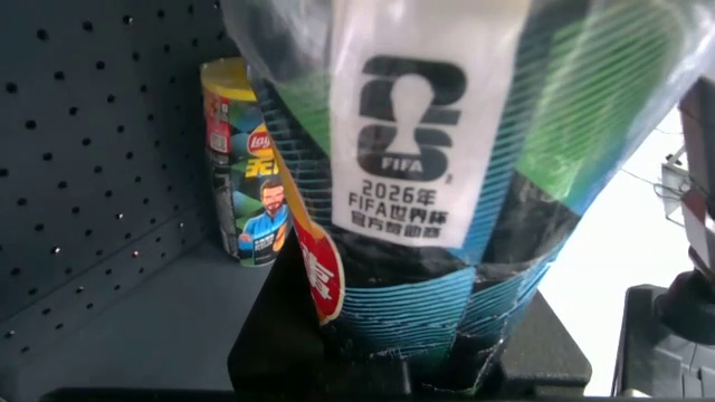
**Calculate the distance from the point at (173, 278) to the point at (130, 337). Measure in cm.**
About 6.8 cm, straight-line.

**How much is the distance from the point at (91, 256) to the point at (207, 341)? Measure in cm.**
That's roughly 11.9 cm.

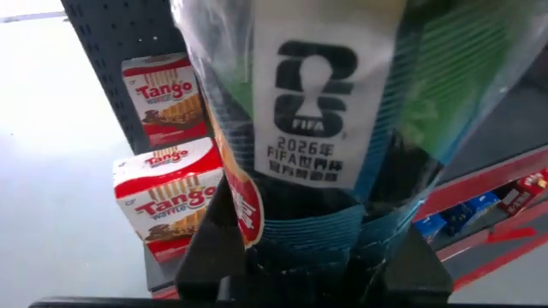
**Calculate the distance from the point at (142, 47) to the point at (175, 50). Measure in cm.**
About 4.4 cm, straight-line.

**How much is the distance from the point at (193, 112) to the point at (140, 204)? Measure in cm.**
That's roughly 22.0 cm.

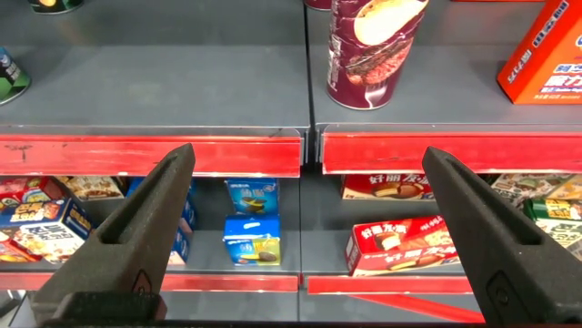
**Calculate the distance from the point at (486, 132) to the point at (186, 127). Measure in cm.**
About 27.4 cm, straight-line.

**How much is the distance from the point at (296, 115) to the point at (349, 95)? Measure in cm.**
That's roughly 5.7 cm.

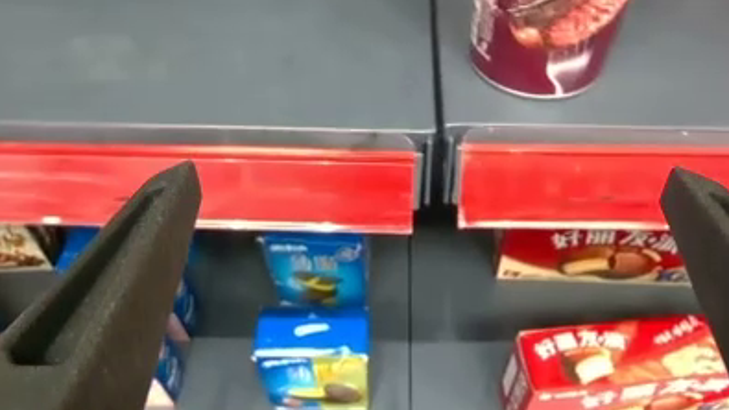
**Calculate the distance from the point at (680, 329) to the point at (593, 120). Measure in cm.**
About 28.4 cm, straight-line.

**How much is the distance from the point at (65, 205) to the point at (224, 202)? Measure in cm.**
That's roughly 7.7 cm.

